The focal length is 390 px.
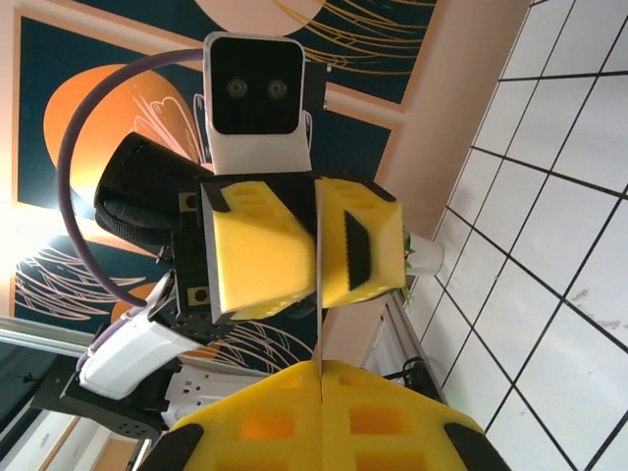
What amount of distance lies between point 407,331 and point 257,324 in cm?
29.1

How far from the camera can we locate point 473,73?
24.67 inches

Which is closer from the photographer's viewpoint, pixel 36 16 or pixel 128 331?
pixel 128 331

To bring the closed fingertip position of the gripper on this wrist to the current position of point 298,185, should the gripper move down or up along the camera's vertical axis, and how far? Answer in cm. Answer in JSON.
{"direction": "up", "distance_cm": 6.0}

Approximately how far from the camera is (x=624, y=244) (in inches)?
11.91

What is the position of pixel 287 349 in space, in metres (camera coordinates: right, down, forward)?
(-0.053, 0.226, 0.796)

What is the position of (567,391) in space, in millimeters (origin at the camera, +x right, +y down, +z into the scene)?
(212, 126, 320)

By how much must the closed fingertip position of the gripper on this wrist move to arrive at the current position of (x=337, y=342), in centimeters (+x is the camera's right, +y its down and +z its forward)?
(4.7, 18.4, 72.8)

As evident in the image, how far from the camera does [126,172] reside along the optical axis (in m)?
0.23

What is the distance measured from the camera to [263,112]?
0.18 metres

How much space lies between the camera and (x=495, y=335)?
430 mm

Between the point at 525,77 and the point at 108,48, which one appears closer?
the point at 525,77

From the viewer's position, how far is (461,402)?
0.46m

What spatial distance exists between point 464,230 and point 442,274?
78 millimetres

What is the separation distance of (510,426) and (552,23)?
0.47m

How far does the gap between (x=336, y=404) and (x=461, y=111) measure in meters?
0.67

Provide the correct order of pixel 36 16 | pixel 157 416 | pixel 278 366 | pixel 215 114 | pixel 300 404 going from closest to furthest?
1. pixel 300 404
2. pixel 215 114
3. pixel 157 416
4. pixel 36 16
5. pixel 278 366

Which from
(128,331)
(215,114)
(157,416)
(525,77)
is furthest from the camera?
(525,77)

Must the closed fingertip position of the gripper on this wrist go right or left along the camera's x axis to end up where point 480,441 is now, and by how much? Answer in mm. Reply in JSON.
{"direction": "right", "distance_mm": 23}

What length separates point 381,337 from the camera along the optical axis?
0.77 metres

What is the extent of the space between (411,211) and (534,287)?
340mm

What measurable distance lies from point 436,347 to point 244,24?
571 mm

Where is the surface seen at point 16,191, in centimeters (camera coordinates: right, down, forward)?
(-52.8, -8.5, 68.1)

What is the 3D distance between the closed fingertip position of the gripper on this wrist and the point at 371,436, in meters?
0.03

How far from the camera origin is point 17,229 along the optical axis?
706 millimetres

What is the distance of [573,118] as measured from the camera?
395 millimetres

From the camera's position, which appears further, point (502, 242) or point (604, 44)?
point (502, 242)
